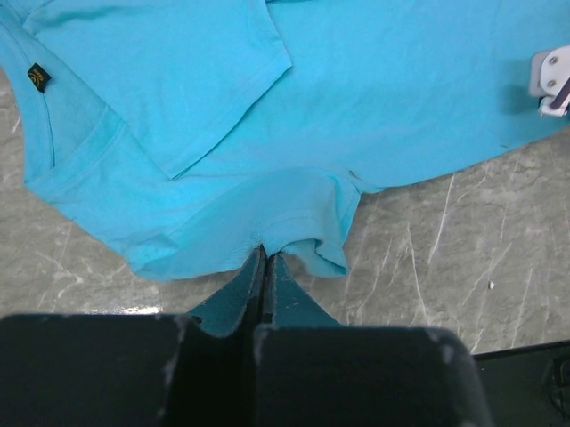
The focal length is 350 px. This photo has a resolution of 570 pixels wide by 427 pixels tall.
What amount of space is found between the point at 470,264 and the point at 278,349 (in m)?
0.407

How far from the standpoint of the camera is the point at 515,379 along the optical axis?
0.383 m

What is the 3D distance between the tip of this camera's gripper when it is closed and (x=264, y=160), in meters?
0.202

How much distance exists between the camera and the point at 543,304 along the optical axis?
15.65 inches

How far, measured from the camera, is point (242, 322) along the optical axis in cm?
7.4

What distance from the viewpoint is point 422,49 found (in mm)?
376

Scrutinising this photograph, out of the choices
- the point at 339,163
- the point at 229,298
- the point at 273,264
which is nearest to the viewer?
the point at 229,298

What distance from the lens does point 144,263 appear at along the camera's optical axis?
11.27 inches

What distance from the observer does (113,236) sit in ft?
0.991

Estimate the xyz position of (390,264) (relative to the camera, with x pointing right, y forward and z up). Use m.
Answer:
(0.111, 0.362, -0.051)

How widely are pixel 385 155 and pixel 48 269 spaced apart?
1.099 feet

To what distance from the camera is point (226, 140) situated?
33.2 cm

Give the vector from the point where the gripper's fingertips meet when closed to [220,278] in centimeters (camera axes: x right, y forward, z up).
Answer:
(-5.3, 17.8, -4.2)

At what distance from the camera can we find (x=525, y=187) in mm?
399

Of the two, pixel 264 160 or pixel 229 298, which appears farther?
pixel 264 160

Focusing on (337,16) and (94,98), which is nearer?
(94,98)

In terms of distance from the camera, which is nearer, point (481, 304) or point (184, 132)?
point (184, 132)

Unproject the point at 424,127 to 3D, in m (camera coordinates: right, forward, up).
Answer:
(0.152, 0.374, 0.095)

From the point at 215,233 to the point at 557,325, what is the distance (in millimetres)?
408

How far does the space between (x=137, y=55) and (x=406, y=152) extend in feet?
0.926

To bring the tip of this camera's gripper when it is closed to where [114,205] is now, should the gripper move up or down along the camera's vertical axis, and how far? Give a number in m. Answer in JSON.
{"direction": "up", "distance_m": 0.026}

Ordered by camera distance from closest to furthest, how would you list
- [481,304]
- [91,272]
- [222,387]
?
[222,387], [91,272], [481,304]

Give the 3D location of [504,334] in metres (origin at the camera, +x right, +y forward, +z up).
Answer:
(0.247, 0.386, -0.133)

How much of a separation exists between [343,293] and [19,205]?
1.003ft

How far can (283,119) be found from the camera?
34.3 cm

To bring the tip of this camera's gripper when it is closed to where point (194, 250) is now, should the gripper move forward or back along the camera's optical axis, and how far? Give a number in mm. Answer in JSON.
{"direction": "forward", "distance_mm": 124}
